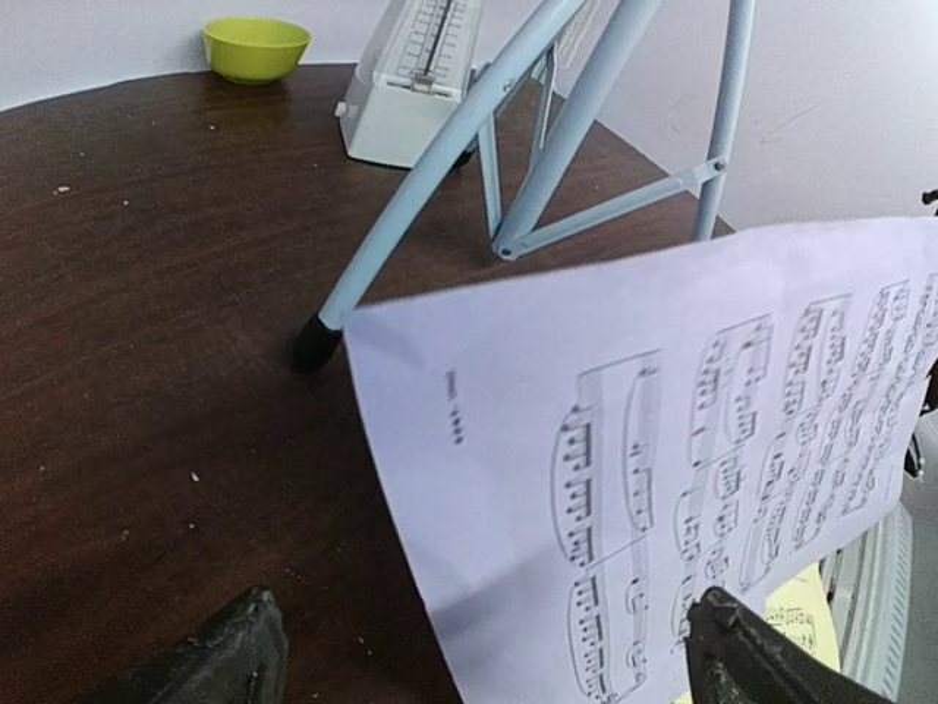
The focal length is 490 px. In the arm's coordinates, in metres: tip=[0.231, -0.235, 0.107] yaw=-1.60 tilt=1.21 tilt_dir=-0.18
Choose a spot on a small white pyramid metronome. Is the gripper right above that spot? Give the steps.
Small white pyramid metronome: pixel (403, 81)
Where the gripper would land: (391, 673)
Offset right in the picture ≈ -0.065 m, after correcting for the viewing angle (in raw pixels, the point is right of the landing spot)
Offset up in the picture ≈ 0.373 m
Picture right, in the arm's axes = (cos(yaw), sin(yaw)) = (cos(-1.60), sin(-1.60)) = (-0.029, -1.000)
Picture up, in the arm's axes = (-sin(yaw), cos(yaw)) = (1.000, -0.029)
Move = offset right × picture right + offset up × picture up = -0.065 × (-0.029, -1.000) + 0.373 × (1.000, -0.029) = (0.375, 0.054) m
Target = tip + move = (0.231, -0.235) + (0.375, 0.054) = (0.606, -0.181) m
Length of the move = √(0.375² + 0.054²) = 0.379 m
Lined up (within 0.02 m)? 0.379 ≥ 0.02, so no
